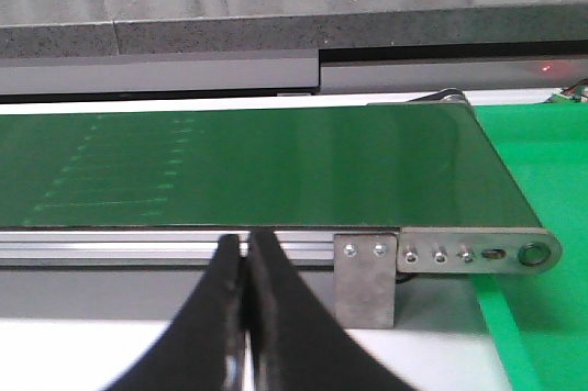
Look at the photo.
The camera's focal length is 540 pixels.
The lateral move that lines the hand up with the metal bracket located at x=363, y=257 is 6.3 cm to the right.
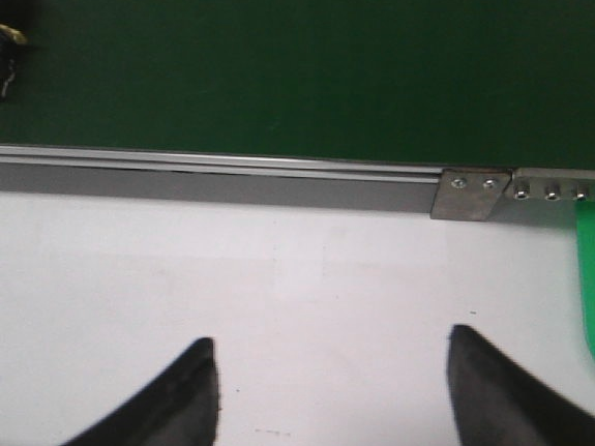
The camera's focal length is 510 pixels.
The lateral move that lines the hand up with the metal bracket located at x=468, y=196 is 7.3 cm to the right.
